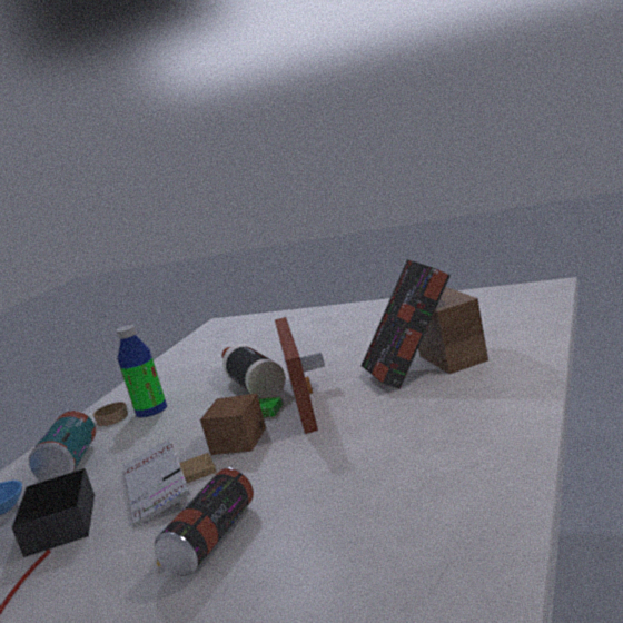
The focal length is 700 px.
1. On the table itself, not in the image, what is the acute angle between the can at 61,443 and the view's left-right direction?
89 degrees.
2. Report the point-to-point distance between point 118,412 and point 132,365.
95 millimetres.
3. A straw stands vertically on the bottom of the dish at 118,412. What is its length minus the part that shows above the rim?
16 millimetres.
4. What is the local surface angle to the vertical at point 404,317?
37 degrees.
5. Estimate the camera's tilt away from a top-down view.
74 degrees.
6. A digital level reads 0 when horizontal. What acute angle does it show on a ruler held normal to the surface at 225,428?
0 degrees.
